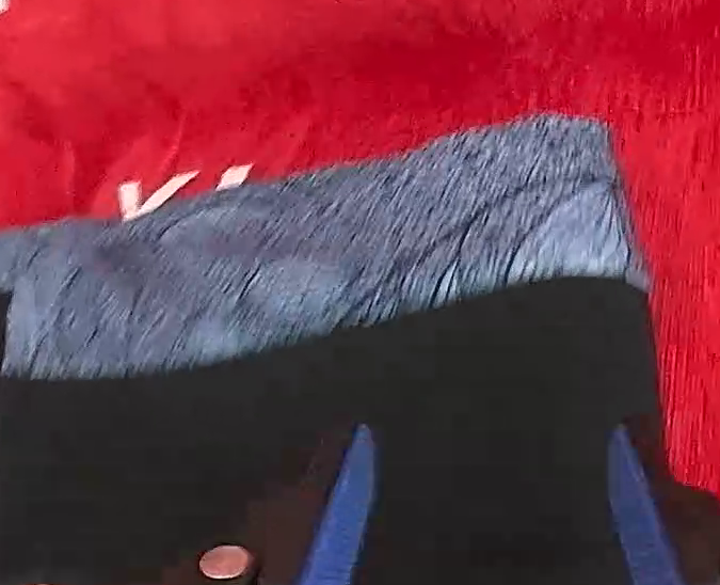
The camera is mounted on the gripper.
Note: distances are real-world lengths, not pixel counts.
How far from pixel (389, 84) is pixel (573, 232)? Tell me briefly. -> Estimated: 113 mm.
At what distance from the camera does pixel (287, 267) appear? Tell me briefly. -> Looks like 205 mm.
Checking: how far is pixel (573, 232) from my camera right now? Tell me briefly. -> 174 mm or so.
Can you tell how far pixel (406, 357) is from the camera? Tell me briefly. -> 183 mm or so.
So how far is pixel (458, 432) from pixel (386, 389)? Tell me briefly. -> That's roughly 24 mm.
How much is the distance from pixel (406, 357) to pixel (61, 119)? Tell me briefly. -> 252 mm or so.
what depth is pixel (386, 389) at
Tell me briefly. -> I'd estimate 182 mm.
